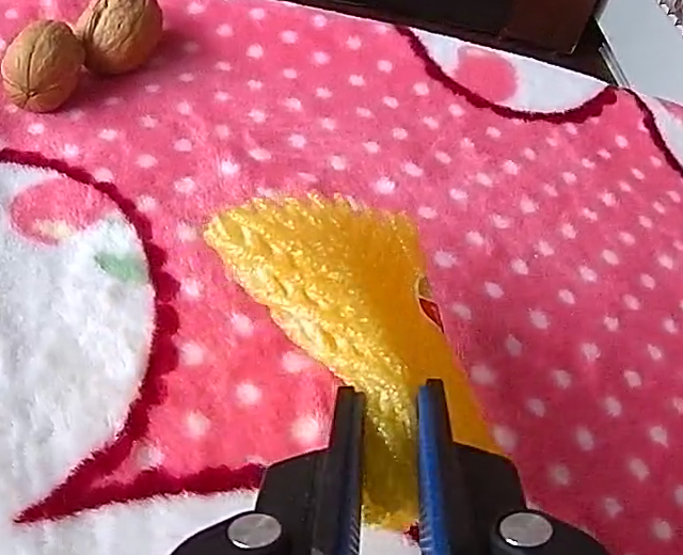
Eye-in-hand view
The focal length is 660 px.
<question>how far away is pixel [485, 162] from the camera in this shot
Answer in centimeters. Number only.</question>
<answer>25.6</answer>
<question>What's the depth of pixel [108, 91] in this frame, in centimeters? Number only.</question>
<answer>24.0</answer>
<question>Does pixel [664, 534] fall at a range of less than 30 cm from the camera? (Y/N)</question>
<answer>Y</answer>
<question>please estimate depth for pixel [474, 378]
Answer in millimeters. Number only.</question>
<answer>192</answer>
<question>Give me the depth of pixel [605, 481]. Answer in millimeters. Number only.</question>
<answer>176</answer>
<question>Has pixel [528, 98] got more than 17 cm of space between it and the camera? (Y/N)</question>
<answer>Y</answer>
